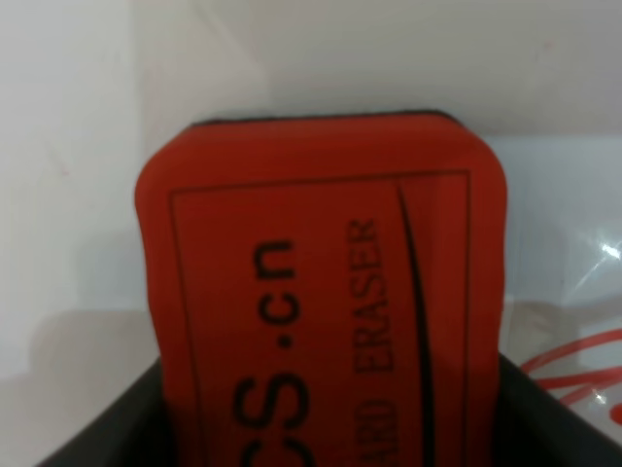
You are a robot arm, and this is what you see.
| point (595, 129) z distance from camera (inches) | 4.3 |
| point (324, 63) distance from lens (inches) | 4.1 |
| nearer item, point (507, 345) vs point (106, 100) | point (106, 100) |
| camera-to-point (588, 74) distance (inches) | 4.1 |
| estimated depth of point (32, 35) (inches) | 4.0 |
